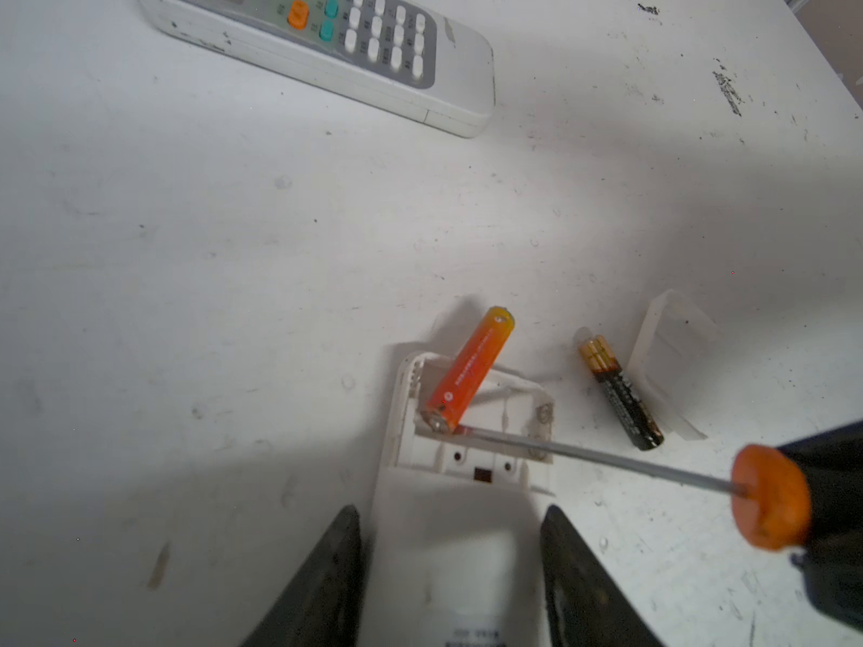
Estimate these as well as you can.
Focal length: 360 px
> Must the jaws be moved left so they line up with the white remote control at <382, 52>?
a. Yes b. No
a.
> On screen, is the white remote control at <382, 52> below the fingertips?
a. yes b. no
b.
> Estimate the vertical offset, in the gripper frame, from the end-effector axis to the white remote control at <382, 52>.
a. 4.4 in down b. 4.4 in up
b.
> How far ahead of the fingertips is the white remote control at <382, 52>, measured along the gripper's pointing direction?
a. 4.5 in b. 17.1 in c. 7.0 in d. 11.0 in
a.
